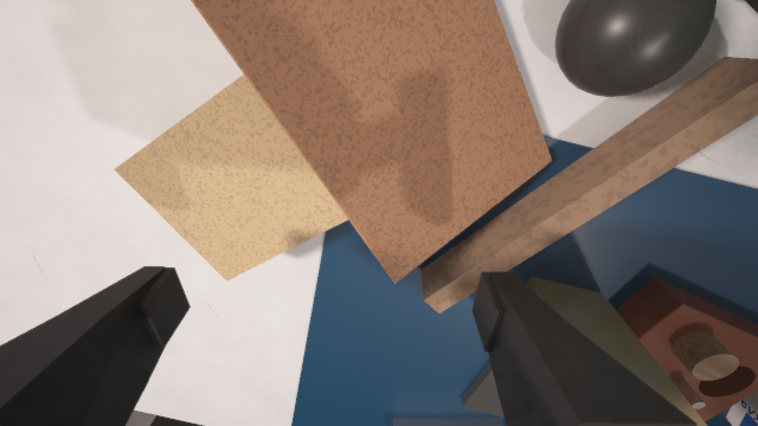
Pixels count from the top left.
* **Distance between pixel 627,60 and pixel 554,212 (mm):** 58
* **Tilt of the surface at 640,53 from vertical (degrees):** 67
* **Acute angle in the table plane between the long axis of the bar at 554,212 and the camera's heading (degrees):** 41
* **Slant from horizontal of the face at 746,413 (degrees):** 90
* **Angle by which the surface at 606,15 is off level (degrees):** 49
